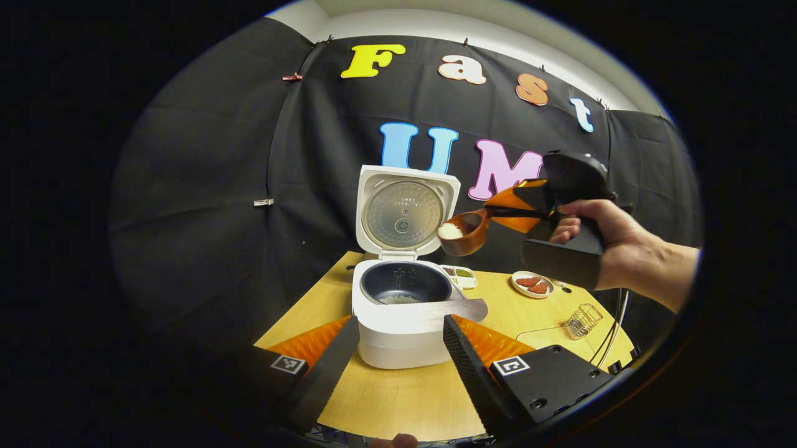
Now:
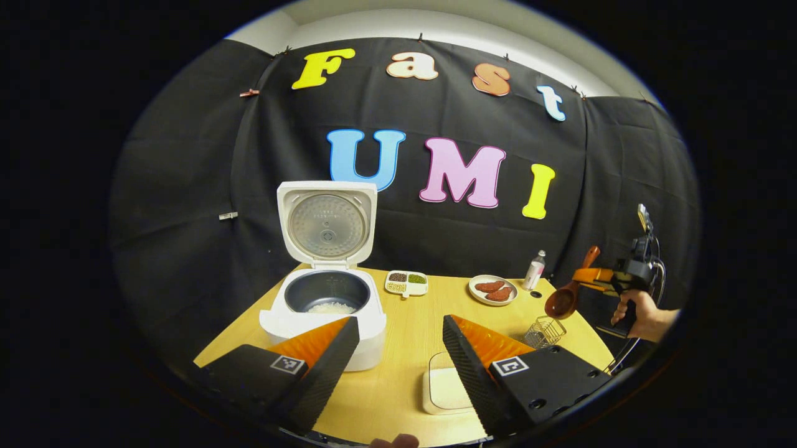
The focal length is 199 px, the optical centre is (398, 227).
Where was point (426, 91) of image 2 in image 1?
[476, 94]
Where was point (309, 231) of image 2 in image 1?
[385, 219]
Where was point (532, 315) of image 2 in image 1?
[567, 307]
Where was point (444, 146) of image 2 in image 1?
[493, 148]
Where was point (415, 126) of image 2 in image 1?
[466, 126]
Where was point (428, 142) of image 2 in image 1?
[479, 143]
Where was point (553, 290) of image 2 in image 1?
[579, 287]
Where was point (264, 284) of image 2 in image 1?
[299, 277]
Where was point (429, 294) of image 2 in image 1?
[478, 287]
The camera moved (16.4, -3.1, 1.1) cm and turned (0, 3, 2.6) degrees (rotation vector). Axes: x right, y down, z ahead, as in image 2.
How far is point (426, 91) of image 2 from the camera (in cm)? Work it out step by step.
Same point in image 1: (476, 94)
Lens distortion: too large to triangulate
Depth by eye ≈ 65.1 cm
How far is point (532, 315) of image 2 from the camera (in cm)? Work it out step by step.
Same point in image 1: (567, 307)
Lens distortion: too large to triangulate
Depth by eye ≈ 51.9 cm
